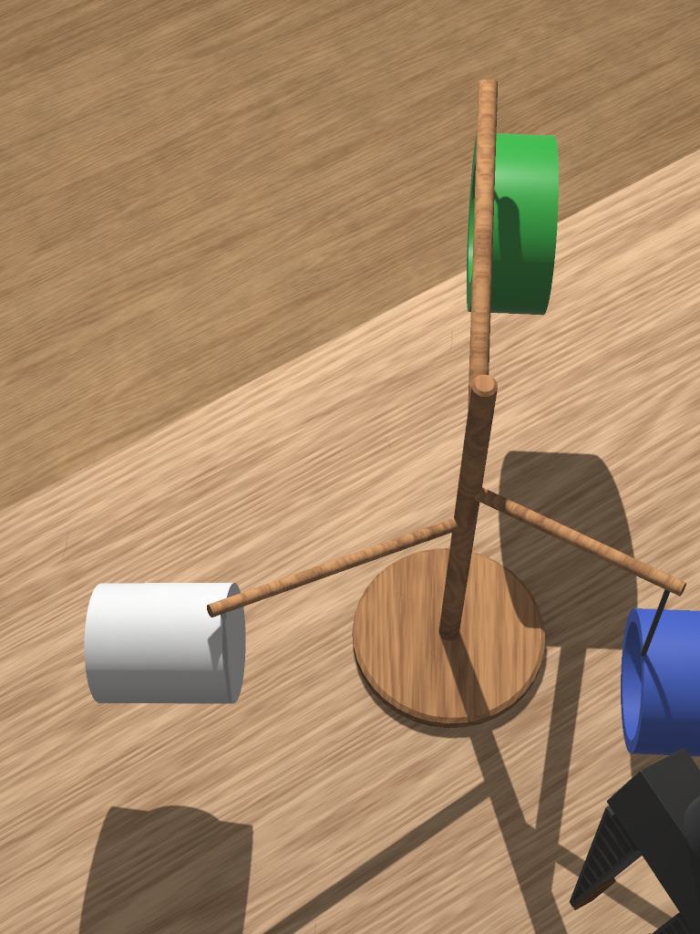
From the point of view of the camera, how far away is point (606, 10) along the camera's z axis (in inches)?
99.76

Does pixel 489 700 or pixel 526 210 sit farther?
pixel 489 700

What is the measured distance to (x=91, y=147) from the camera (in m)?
2.39

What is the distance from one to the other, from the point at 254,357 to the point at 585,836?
46.43 inches

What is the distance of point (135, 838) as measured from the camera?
112.5 centimetres

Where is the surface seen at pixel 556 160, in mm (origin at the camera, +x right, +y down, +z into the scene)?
(126, -186, 1042)

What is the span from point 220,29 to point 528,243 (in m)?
1.58

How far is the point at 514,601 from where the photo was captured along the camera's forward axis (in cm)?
120.2

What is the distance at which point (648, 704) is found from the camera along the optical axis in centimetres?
105.0

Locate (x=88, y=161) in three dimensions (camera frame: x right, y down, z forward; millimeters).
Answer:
(-362, -423, 2373)

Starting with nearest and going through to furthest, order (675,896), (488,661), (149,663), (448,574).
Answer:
(675,896) < (149,663) < (448,574) < (488,661)

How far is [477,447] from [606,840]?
0.742 feet

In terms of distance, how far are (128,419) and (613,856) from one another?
53.03 inches

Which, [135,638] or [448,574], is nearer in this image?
[135,638]

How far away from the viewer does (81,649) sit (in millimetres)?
1194

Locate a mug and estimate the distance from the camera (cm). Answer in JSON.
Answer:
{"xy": [163, 644], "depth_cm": 99.3}

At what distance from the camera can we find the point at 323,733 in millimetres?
1164

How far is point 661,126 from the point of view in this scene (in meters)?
2.42
